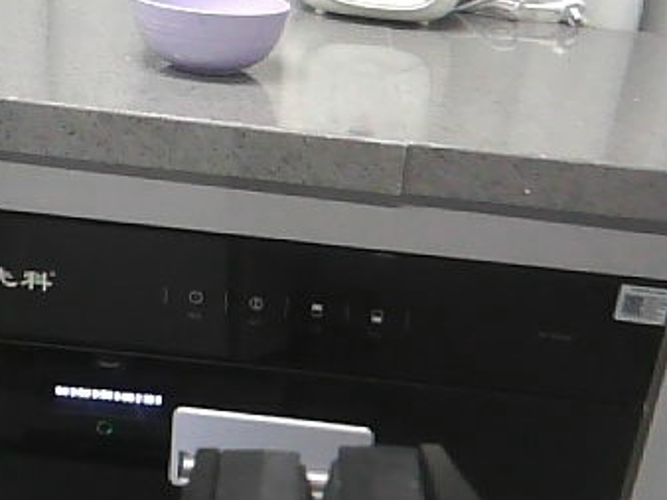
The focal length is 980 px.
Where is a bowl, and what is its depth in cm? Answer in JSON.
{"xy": [210, 28], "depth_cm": 76.9}
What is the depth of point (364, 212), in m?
0.73
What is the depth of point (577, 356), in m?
0.78
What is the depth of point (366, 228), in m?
0.74
